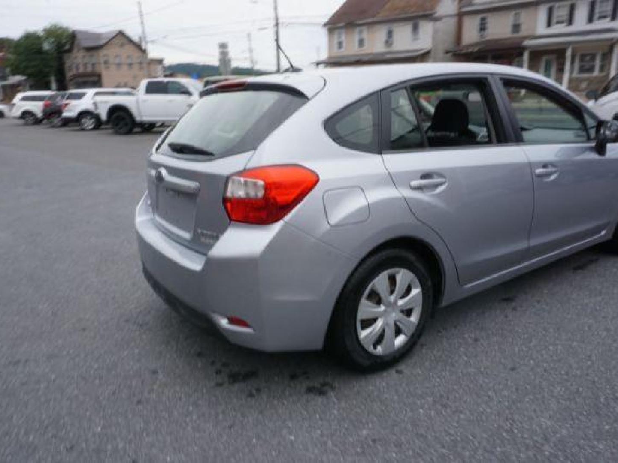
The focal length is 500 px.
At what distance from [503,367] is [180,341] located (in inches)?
74.6

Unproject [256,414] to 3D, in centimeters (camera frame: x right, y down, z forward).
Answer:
(-25, 88, 239)

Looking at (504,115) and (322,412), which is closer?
(322,412)

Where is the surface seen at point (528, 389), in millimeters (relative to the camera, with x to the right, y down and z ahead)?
(1104, 793, 2535)

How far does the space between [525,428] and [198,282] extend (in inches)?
64.4

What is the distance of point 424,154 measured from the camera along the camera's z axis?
8.92ft

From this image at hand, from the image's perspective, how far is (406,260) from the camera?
268cm

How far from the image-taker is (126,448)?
7.14 ft

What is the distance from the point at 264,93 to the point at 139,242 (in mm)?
1198

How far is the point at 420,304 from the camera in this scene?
2.80m

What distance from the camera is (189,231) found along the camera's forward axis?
8.51ft

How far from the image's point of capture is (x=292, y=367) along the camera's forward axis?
2802 millimetres

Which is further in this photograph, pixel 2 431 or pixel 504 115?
pixel 504 115

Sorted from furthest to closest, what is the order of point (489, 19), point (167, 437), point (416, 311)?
point (489, 19) → point (416, 311) → point (167, 437)

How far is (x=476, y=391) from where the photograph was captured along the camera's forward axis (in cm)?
252

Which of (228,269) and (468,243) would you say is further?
(468,243)

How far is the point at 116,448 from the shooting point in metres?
2.17

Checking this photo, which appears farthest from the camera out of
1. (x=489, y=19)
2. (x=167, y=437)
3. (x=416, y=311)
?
(x=489, y=19)

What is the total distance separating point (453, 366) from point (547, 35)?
3253cm

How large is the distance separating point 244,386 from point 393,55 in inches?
1422

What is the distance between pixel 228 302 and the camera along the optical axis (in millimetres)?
2349

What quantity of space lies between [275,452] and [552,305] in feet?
7.49

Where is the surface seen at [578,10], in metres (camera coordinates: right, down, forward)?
(15.30, -12.57, 28.66)
